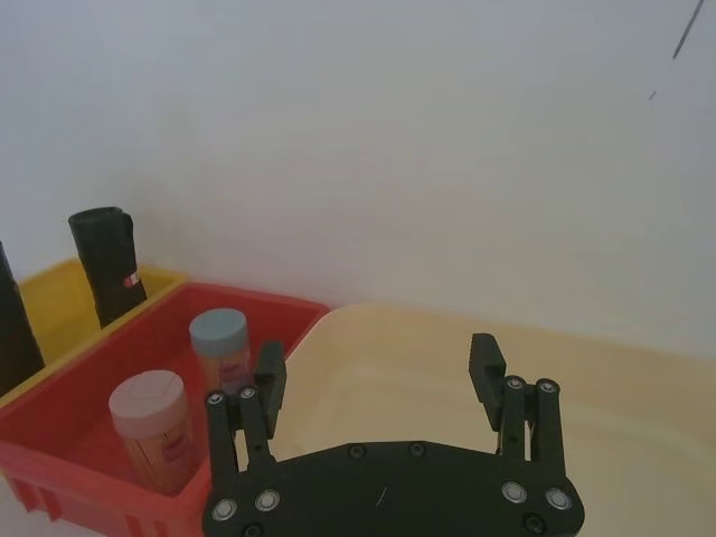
(1) Camera-to-beige tub at [627, 379] range? A rough figure will do.
Solution: 38 centimeters
(2) Check whether point [250, 267] lies at a greater depth than point [450, 406].
Solution: yes
(3) Would you say point [622, 507] or point [358, 359] is farther from the camera?
Solution: point [358, 359]
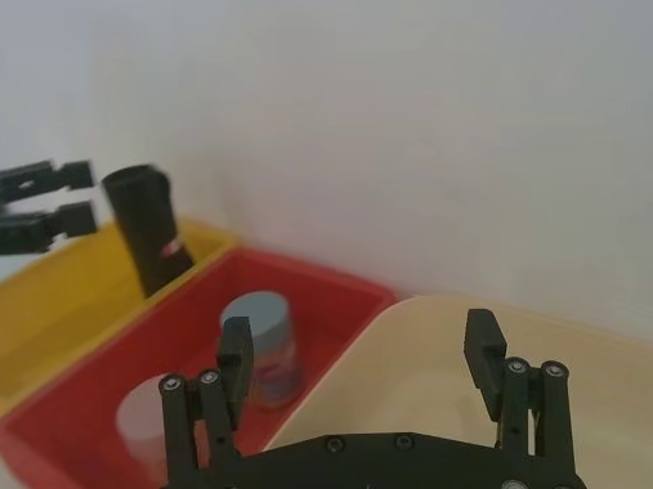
(4) Camera-to-point [305, 155] range? A rough figure will do.
Solution: 41 centimeters
